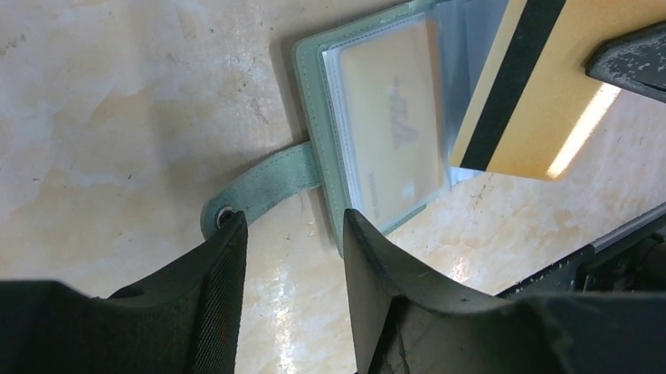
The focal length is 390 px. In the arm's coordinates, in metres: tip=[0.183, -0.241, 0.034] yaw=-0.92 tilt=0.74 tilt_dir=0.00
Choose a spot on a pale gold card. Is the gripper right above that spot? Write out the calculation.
Pale gold card: pixel (388, 66)
Where the gripper would land: (275, 201)
Offset right in the image ≈ 0.048 m
Offset up in the image ≈ 0.055 m
Image right, in the arm's axes = (cos(yaw), sin(yaw)) = (cos(-0.92), sin(-0.92)) = (0.606, -0.796)
Image up, in the arm's axes = (-sin(yaw), cos(yaw)) = (0.796, 0.606)
Move = offset right * image right + offset up * image up = 0.048 * (0.606, -0.796) + 0.055 * (0.796, 0.606) = (0.073, -0.005) m
Target = tip + move = (0.183, -0.241) + (0.073, -0.005) = (0.256, -0.246) m
Distance to move = sqrt(0.073^2 + (-0.005)^2) = 0.073 m
Lined up (within 0.02 m)? 0.073 >= 0.02, so no
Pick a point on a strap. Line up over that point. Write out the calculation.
Strap: pixel (284, 176)
Where the gripper would land: (275, 201)
Offset right in the image ≈ 0.004 m
Offset up in the image ≈ 0.011 m
Image right, in the arm's axes = (cos(yaw), sin(yaw)) = (cos(-0.92), sin(-0.92)) = (0.606, -0.796)
Image up, in the arm's axes = (-sin(yaw), cos(yaw)) = (0.796, 0.606)
Move = offset right * image right + offset up * image up = 0.004 * (0.606, -0.796) + 0.011 * (0.796, 0.606) = (0.011, 0.003) m
Target = tip + move = (0.183, -0.241) + (0.011, 0.003) = (0.194, -0.238) m
Distance to move = sqrt(0.011^2 + 0.003^2) = 0.011 m
Lined up to begin with (within 0.02 m)? 0.011 < 0.02, so yes
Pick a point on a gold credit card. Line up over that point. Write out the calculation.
Gold credit card: pixel (540, 105)
Where the gripper would land: (275, 201)
Offset right in the image ≈ 0.103 m
Offset up in the image ≈ 0.040 m
Image right, in the arm's axes = (cos(yaw), sin(yaw)) = (cos(-0.92), sin(-0.92)) = (0.606, -0.796)
Image up, in the arm's axes = (-sin(yaw), cos(yaw)) = (0.796, 0.606)
Move = offset right * image right + offset up * image up = 0.103 * (0.606, -0.796) + 0.040 * (0.796, 0.606) = (0.094, -0.058) m
Target = tip + move = (0.183, -0.241) + (0.094, -0.058) = (0.277, -0.299) m
Distance to move = sqrt(0.094^2 + (-0.058)^2) = 0.110 m
Lined up to begin with (within 0.02 m)? 0.110 >= 0.02, so no
